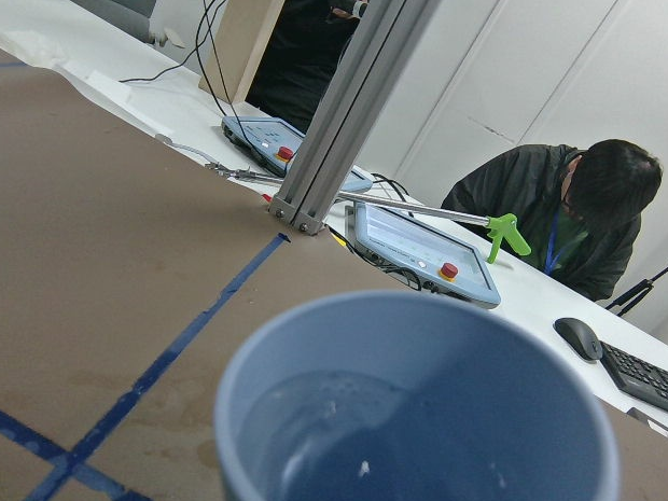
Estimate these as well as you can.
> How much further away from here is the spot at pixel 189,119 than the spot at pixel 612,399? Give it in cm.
14.6 cm.
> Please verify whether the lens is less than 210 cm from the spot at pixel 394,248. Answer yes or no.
Yes.
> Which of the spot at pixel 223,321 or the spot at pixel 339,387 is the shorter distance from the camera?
The spot at pixel 339,387.
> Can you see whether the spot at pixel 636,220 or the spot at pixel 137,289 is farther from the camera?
The spot at pixel 636,220.
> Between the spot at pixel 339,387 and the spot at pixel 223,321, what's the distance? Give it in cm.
22.4 cm.
